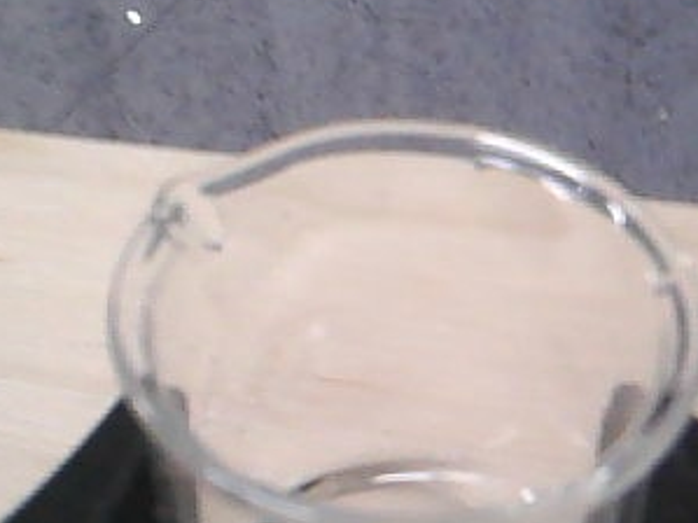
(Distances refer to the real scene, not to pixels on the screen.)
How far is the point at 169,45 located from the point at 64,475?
29.1 cm

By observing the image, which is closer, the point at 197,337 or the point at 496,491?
the point at 197,337

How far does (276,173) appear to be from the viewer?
107mm

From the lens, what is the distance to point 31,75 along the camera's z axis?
36.8cm

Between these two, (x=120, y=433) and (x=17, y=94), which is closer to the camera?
(x=120, y=433)

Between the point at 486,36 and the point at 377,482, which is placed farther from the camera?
the point at 486,36

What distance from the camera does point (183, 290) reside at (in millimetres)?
102

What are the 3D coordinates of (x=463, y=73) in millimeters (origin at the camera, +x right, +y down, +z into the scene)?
(34, -56, 339)

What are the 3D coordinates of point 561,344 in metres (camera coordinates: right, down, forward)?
(0.021, 0.008, 0.110)

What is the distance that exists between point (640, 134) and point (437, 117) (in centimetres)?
5.7

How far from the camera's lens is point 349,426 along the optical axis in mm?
136

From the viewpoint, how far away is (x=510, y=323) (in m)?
0.112

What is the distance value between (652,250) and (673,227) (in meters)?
0.039

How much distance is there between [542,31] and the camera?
352 mm

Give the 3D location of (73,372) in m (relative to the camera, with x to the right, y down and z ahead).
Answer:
(-0.055, 0.022, 0.236)

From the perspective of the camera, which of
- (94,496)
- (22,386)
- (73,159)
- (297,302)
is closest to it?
(94,496)

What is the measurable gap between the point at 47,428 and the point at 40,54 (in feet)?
0.613

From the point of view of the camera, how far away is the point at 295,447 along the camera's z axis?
0.449ft

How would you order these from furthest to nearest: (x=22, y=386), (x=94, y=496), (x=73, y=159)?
(x=73, y=159)
(x=22, y=386)
(x=94, y=496)

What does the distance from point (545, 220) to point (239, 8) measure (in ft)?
0.988

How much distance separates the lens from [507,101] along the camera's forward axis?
324mm

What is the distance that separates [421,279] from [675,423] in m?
0.027

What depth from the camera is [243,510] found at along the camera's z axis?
3.38 inches
